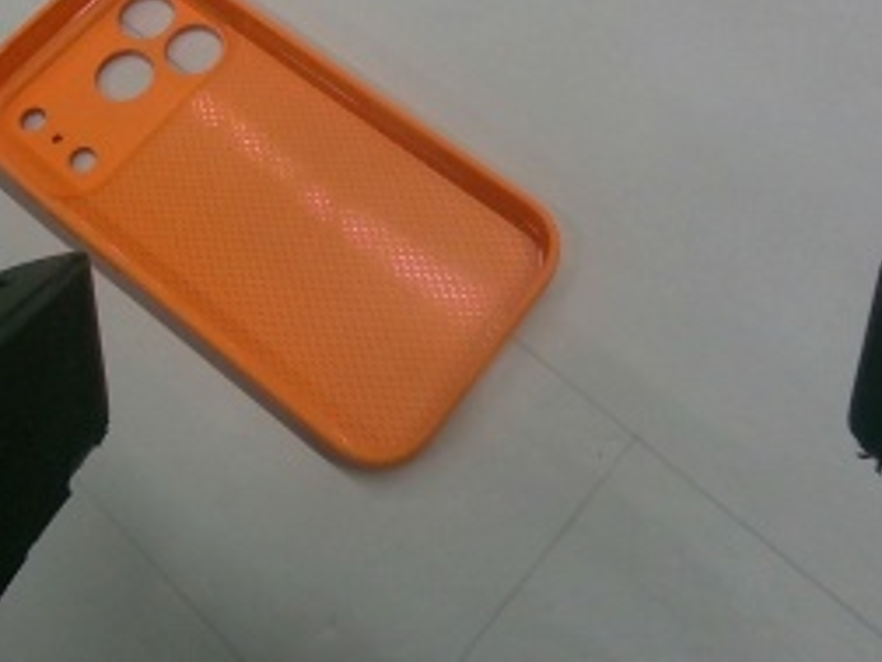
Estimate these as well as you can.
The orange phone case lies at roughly 19.7 centimetres from the camera.
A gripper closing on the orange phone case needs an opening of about 7.9 centimetres.
